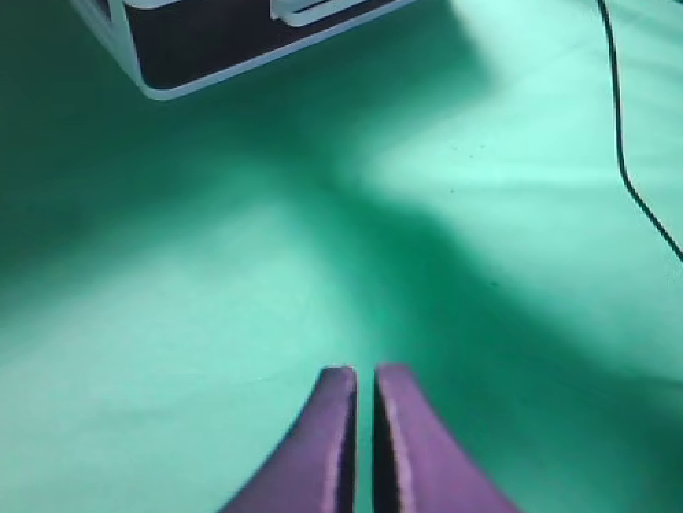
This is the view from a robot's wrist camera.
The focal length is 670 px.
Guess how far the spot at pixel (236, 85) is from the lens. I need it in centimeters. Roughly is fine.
It's roughly 61 cm from the lens.
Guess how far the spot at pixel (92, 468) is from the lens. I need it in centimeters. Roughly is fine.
Maybe 42 cm.
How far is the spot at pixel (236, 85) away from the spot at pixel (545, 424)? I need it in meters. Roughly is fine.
Around 0.39 m, point to point.
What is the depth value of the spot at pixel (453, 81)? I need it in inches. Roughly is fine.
Roughly 25 in.
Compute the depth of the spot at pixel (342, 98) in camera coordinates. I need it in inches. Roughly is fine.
About 24 in.
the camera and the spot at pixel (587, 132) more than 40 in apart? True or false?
false
